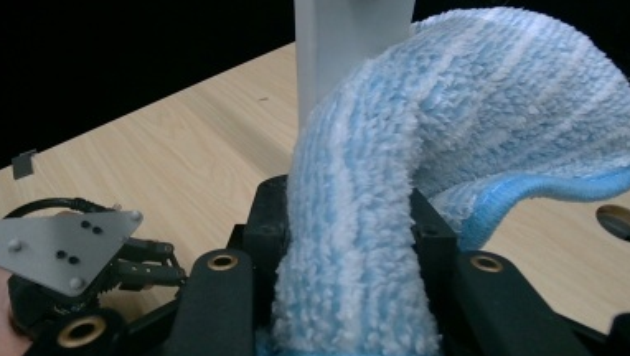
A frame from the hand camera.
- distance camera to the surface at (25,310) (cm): 20.3
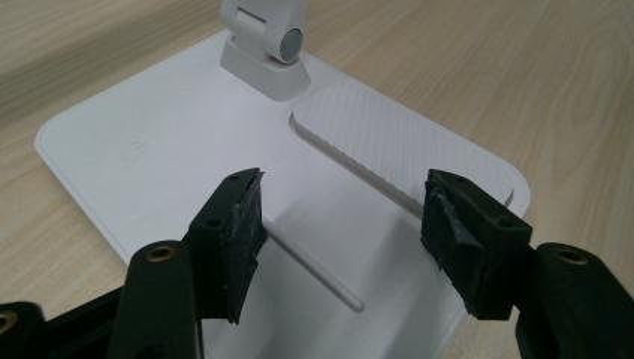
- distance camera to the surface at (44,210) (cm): 12.8
